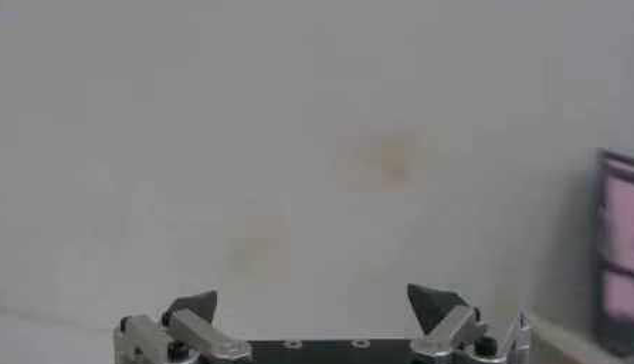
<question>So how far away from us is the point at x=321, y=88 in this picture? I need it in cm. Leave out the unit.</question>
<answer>62.9</answer>
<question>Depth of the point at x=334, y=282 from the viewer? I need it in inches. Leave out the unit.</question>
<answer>25.5</answer>
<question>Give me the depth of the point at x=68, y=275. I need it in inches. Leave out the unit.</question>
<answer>22.9</answer>
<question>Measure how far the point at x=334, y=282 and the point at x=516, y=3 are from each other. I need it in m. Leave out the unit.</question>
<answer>0.469</answer>
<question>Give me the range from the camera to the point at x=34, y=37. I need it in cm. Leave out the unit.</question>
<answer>57.6</answer>
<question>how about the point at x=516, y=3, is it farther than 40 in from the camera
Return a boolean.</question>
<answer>False</answer>
